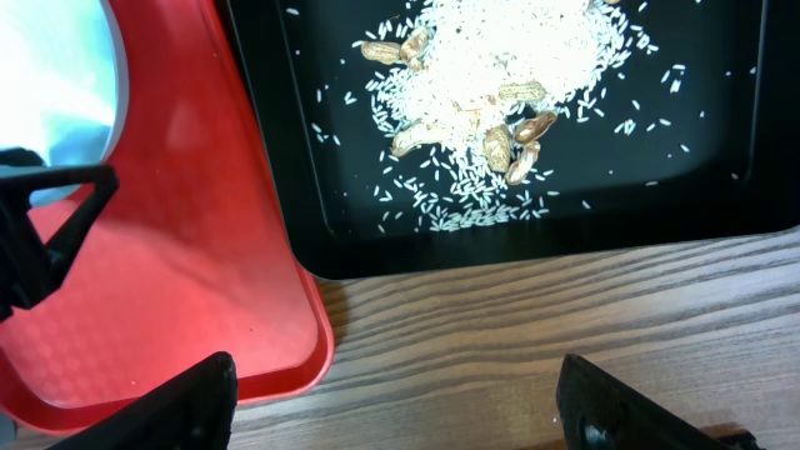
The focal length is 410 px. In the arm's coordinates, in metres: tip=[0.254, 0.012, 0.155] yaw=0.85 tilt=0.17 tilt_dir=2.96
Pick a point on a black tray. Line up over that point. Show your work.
Black tray: at (720, 36)
Where the gripper would land: (421, 208)
Offset right in the image ≈ 0.151 m
Offset up in the image ≈ 0.094 m
Image right, in the arm's axes = (cos(yaw), sin(yaw)) = (cos(0.85), sin(0.85)) = (0.660, 0.751)
Image up, in the arm's axes = (-sin(yaw), cos(yaw)) = (-0.751, 0.660)
Move = offset right × image right + offset up × image up = 0.151 × (0.660, 0.751) + 0.094 × (-0.751, 0.660) = (0.029, 0.175) m
Target = tip + move = (0.254, 0.012) + (0.029, 0.175) = (0.283, 0.187) m
Length of the move = √(0.029² + 0.175²) = 0.177 m
Already lined up (within 0.02 m)? 0.177 ≥ 0.02, so no
